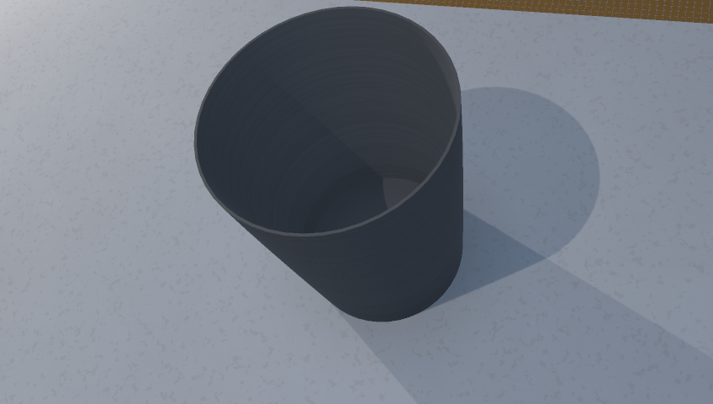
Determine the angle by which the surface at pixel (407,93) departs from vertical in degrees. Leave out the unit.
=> 3
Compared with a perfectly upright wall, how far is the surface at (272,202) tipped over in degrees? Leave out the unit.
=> 3
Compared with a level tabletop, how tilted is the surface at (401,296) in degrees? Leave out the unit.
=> 86
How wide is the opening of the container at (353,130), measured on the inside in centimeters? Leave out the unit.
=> 10.1
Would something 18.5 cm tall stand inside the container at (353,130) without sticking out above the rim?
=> no
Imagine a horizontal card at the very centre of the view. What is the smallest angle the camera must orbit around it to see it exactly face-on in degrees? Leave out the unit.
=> 30
